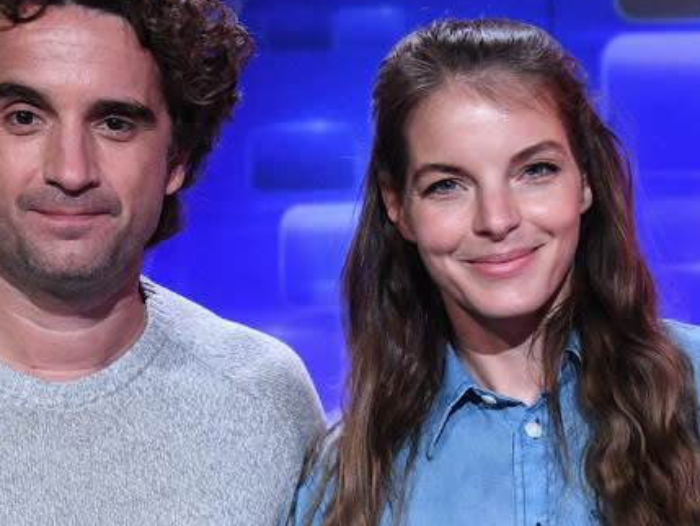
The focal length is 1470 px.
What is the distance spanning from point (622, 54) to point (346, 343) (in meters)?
1.97

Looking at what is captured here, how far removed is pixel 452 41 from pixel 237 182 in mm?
1796

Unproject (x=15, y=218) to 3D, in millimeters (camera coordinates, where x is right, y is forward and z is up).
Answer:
(-382, 1672, 51)

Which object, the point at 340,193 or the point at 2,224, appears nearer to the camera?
the point at 2,224

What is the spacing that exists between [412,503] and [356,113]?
197cm

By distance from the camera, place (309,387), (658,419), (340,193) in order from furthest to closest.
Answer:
(340,193) > (309,387) > (658,419)

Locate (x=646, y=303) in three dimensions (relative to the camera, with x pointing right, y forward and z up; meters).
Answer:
(0.33, 1.66, -0.05)

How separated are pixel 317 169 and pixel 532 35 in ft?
5.87

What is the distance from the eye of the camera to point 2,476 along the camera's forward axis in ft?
5.31

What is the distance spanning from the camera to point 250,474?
67.9 inches

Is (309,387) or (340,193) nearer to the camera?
(309,387)

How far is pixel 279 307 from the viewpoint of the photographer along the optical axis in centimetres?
339

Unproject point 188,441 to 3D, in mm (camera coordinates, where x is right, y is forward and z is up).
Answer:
(-188, 1702, -208)

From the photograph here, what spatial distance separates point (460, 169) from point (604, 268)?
22 cm

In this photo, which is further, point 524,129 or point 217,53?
point 217,53

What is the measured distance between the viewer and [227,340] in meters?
1.87

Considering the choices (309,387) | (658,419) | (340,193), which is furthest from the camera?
(340,193)

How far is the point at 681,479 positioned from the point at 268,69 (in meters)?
2.12

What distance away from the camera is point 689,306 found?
11.4ft

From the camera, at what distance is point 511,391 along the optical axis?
1.67m

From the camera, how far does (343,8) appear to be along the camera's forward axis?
3.49 metres

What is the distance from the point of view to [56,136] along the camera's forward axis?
1673 mm

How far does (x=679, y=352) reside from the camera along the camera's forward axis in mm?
1626
